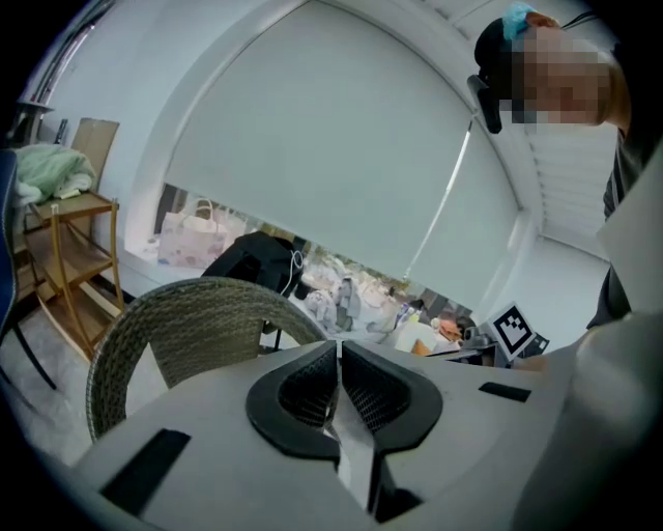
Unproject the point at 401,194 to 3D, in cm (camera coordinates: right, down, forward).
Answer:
(43.6, -46.6, 93.5)

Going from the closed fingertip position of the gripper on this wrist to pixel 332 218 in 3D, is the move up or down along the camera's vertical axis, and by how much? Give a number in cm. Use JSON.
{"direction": "up", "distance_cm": 32.4}

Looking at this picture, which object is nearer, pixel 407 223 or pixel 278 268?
pixel 278 268

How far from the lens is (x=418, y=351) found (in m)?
0.873

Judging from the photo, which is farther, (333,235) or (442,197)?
(442,197)

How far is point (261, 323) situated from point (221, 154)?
0.855 m

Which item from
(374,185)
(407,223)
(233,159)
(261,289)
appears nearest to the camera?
(261,289)

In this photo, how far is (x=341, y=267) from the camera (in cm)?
134.1

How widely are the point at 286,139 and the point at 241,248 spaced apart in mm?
622

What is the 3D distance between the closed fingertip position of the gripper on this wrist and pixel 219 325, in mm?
347

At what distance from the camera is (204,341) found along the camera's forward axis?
0.889ft

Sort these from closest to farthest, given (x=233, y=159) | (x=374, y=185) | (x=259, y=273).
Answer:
(x=259, y=273)
(x=233, y=159)
(x=374, y=185)

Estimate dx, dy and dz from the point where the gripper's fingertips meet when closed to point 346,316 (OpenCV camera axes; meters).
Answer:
(0.055, 0.233, 0.731)

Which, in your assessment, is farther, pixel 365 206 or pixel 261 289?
pixel 365 206

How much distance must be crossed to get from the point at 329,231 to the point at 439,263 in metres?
1.026

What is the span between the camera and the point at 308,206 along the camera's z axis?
0.822m

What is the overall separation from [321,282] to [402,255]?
2.107 ft

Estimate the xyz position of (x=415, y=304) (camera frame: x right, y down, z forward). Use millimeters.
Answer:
(770, 374, 1377)

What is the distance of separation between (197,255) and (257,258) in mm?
420

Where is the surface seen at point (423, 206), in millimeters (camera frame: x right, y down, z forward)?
(636, -422, 1009)

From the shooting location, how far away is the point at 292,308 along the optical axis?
0.424 m

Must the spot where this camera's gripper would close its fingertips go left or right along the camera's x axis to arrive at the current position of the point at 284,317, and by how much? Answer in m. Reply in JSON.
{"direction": "left", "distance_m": 0.149}

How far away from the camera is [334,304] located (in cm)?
88.8

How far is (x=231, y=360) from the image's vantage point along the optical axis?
0.333m

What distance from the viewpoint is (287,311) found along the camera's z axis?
1.366 feet

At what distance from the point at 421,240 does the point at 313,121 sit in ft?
3.467

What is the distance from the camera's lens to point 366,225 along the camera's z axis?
0.947 metres
